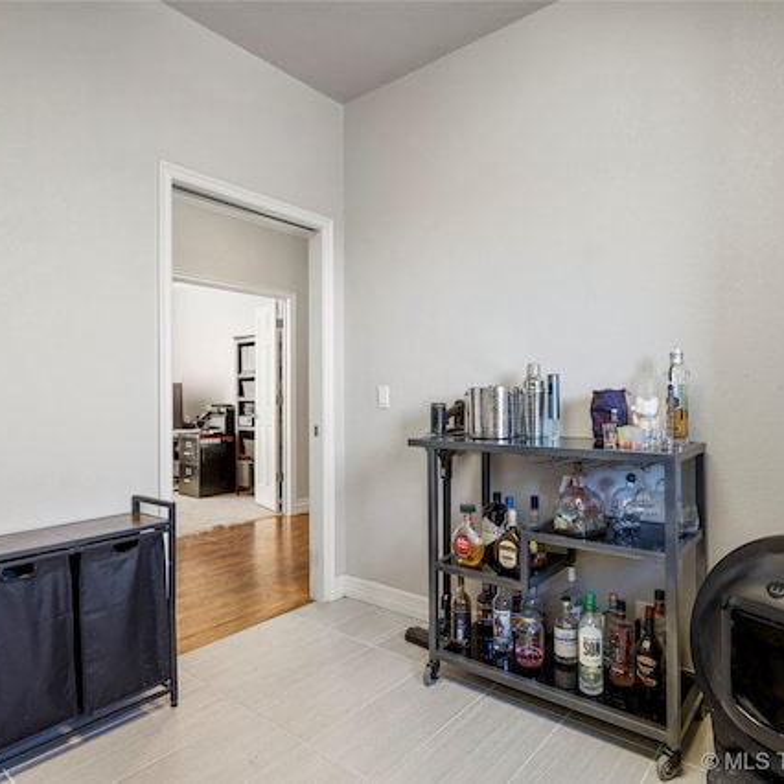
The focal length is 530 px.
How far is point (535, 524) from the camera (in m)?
1.990
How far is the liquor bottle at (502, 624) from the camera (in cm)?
208.0
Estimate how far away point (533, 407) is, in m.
2.078
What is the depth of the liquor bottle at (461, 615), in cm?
217.8
